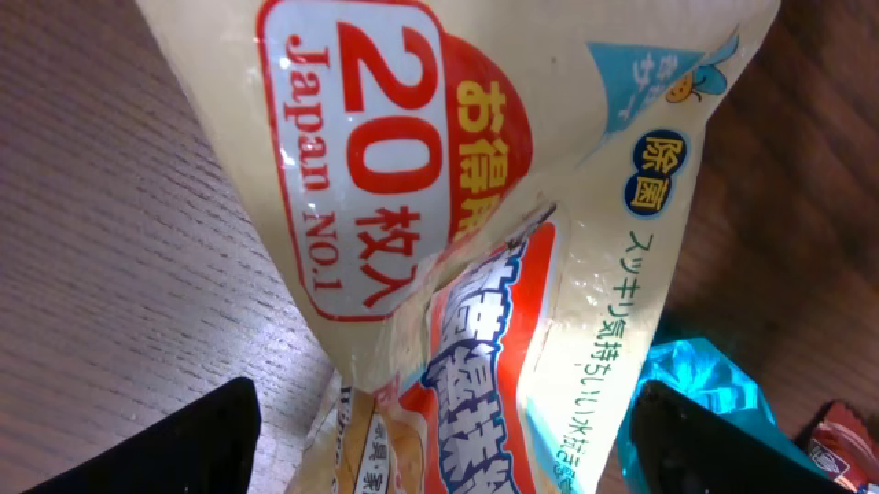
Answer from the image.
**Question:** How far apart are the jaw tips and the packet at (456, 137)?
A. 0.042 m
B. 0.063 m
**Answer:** B

